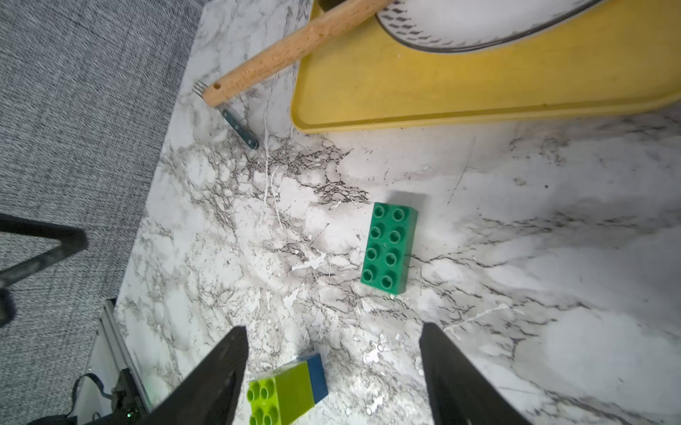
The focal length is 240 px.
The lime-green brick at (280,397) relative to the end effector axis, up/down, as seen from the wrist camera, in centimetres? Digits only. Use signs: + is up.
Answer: -11.1
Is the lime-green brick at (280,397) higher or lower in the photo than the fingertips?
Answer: lower
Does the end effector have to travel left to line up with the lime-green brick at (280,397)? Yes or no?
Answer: yes
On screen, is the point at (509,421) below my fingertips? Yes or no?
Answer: yes
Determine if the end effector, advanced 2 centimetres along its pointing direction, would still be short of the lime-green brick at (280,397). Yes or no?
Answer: yes
